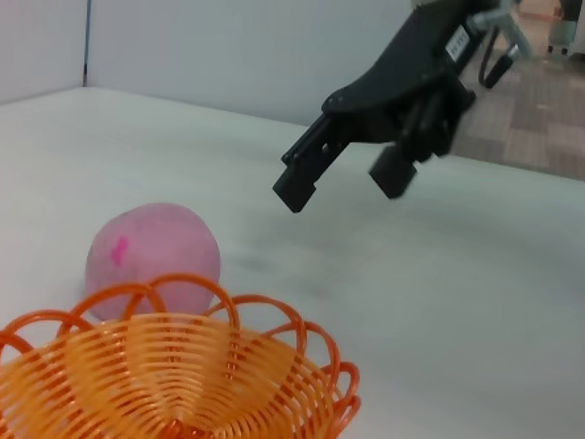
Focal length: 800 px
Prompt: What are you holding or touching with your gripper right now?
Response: Nothing; the black gripper's jaws are open and empty above the table.

Prompt: Check if the basket at pixel 140,406 is closer to camera than the point at 569,19. Reply YES or NO.
Response: YES

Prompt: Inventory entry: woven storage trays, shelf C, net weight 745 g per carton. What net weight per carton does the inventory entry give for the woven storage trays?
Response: The entry gives a net weight of 745 g per carton.

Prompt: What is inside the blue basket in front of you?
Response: The basket is orange, not blue, and looks empty.

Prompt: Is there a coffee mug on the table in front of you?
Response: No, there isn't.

